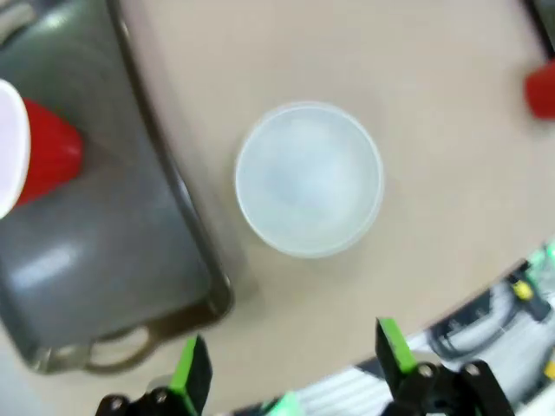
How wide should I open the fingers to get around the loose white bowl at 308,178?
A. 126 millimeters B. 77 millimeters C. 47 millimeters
A.
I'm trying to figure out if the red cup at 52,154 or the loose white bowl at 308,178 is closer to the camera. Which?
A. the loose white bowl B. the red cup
B.
